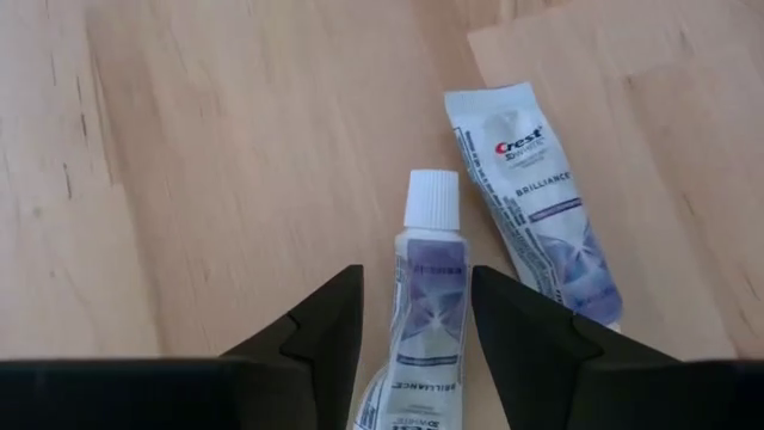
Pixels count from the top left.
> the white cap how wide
1.5 centimeters
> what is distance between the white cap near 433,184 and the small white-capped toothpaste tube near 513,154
2.8 centimeters
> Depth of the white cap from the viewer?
11.4 centimeters
